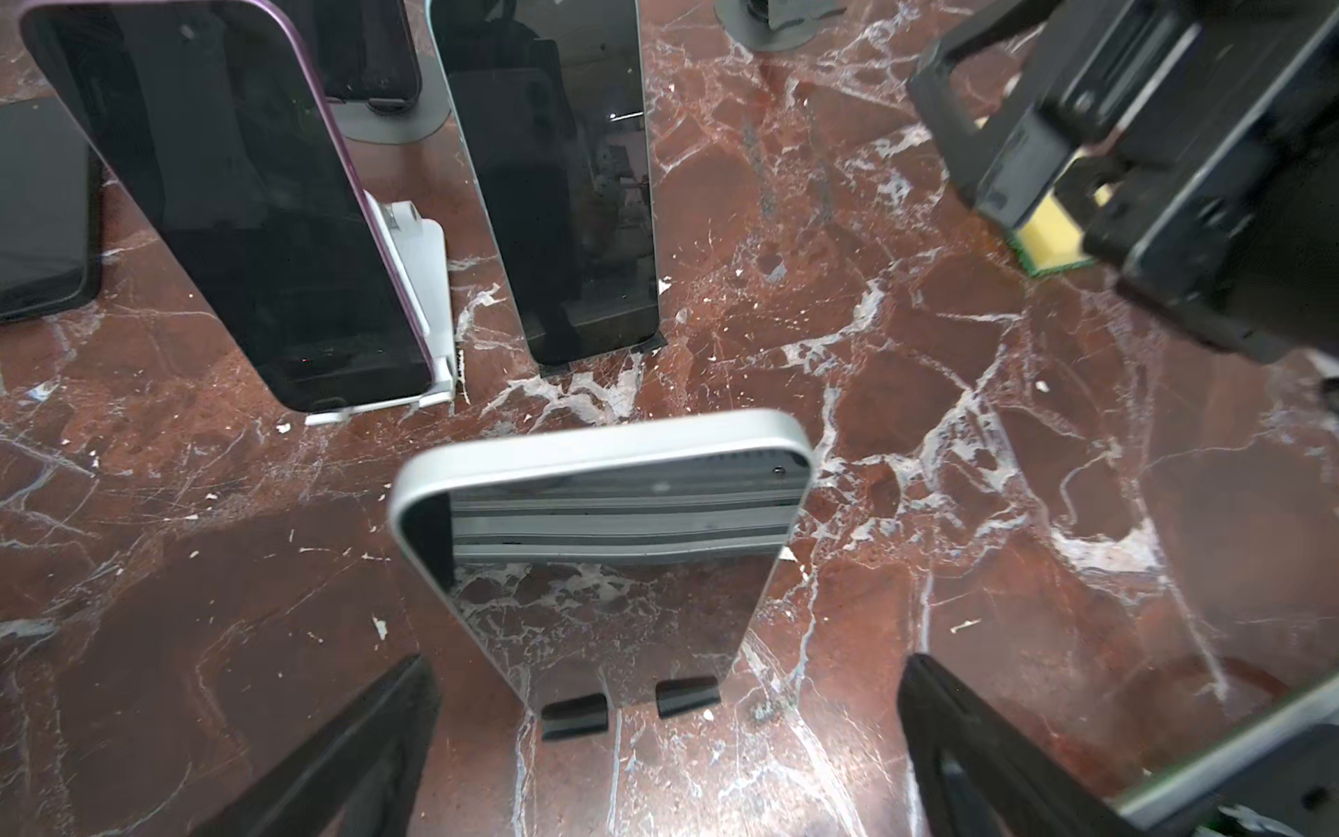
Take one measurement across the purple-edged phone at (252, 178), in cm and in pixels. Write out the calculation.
Physical span ~ 7.5 cm
Edges: (163, 239), (332, 124)
Span in the image = sqrt((332 - 163)**2 + (239 - 124)**2) = 204 px
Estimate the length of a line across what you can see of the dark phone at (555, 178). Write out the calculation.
Physical span ~ 6.9 cm
Edges: (478, 184), (648, 171)
Span in the image = sqrt((648 - 478)**2 + (184 - 171)**2) = 170 px
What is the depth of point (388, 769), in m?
0.082
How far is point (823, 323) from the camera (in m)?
0.295
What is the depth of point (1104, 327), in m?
0.311
